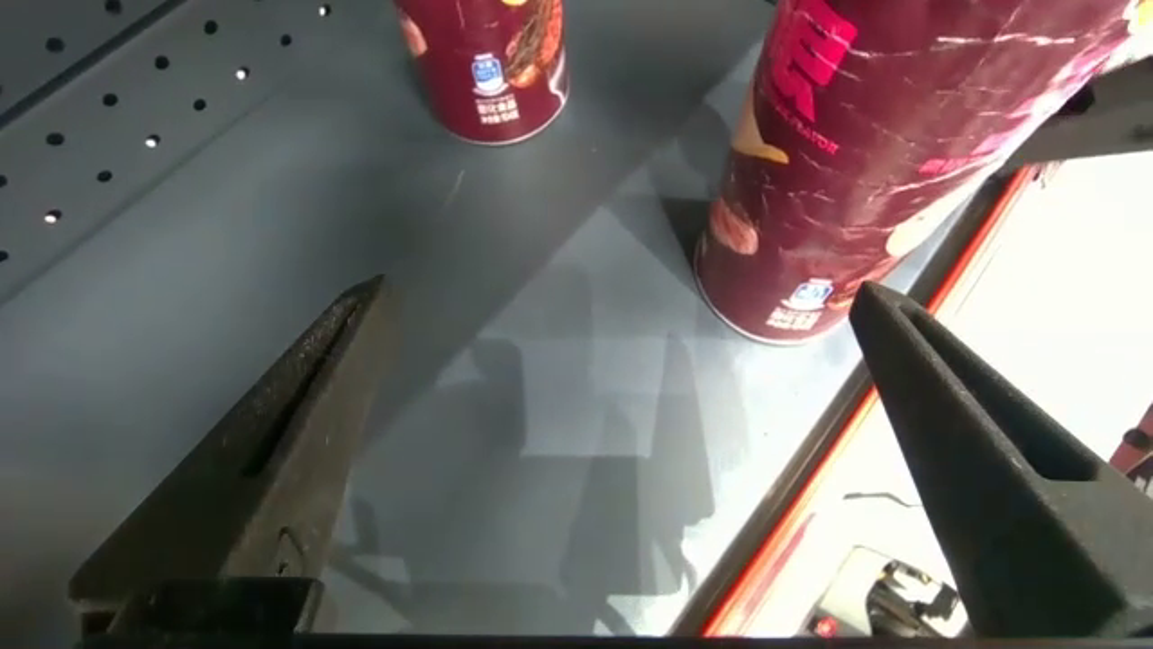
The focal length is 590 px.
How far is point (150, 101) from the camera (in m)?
0.222
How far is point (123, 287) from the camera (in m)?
0.209
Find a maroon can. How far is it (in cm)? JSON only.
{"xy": [487, 44], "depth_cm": 20.4}
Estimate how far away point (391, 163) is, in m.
0.234
